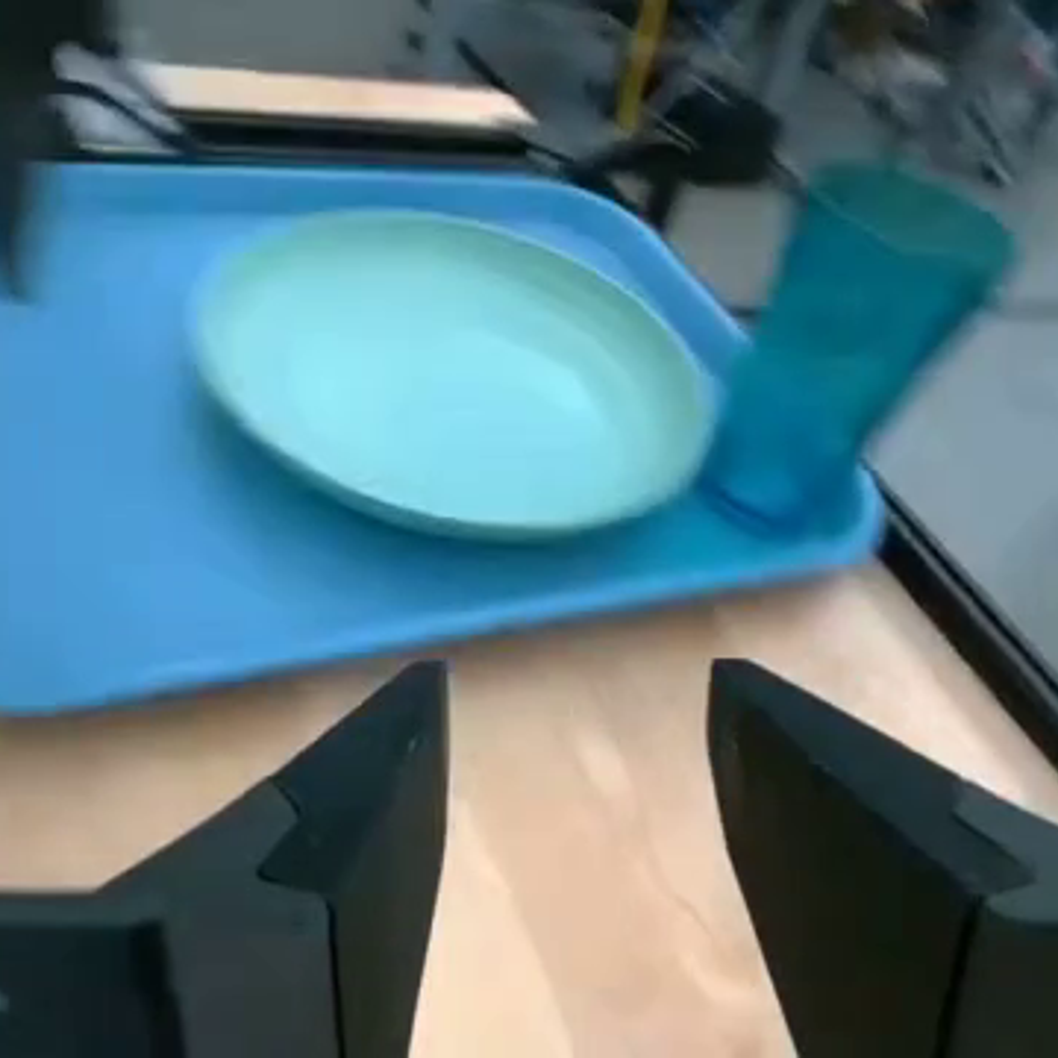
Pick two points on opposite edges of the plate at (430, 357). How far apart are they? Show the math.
Physical size ≈ 23.5 cm
Edge pixels: (203, 294), (699, 460)
Size in the image = sqrt((699 - 203)^2 + (460 - 294)^2) = 523 px
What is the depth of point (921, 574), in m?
0.448
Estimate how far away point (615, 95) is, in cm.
301.2
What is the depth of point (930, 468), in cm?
219.0
